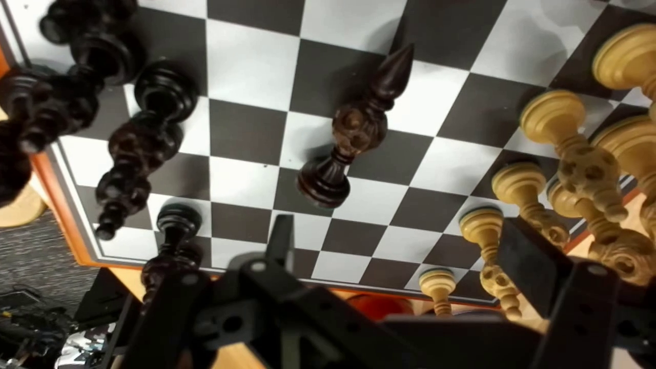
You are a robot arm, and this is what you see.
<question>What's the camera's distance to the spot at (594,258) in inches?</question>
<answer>7.7</answer>
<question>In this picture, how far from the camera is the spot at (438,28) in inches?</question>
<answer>6.3</answer>
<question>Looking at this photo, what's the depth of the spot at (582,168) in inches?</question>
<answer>6.0</answer>
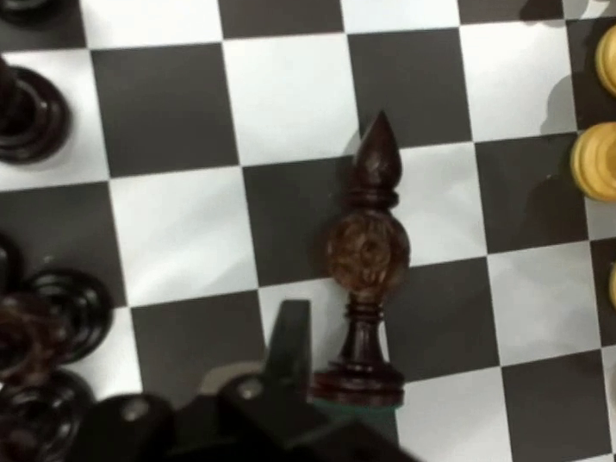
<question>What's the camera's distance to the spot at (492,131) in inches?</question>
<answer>8.5</answer>
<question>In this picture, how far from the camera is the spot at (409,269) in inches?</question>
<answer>8.4</answer>
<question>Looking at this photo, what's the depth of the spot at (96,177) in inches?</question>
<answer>7.9</answer>
